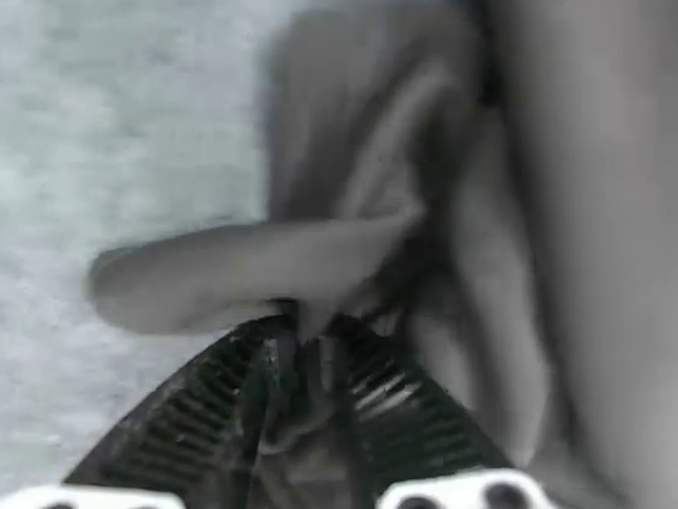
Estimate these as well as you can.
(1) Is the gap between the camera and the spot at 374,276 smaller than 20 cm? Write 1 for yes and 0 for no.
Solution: 1
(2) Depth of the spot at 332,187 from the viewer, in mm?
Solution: 116 mm.
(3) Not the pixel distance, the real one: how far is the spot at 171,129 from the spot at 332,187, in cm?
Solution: 3.5 cm.
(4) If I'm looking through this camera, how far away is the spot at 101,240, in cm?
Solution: 11.7 cm.
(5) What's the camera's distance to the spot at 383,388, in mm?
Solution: 102 mm.
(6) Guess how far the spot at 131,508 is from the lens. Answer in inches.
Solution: 2.9 in.
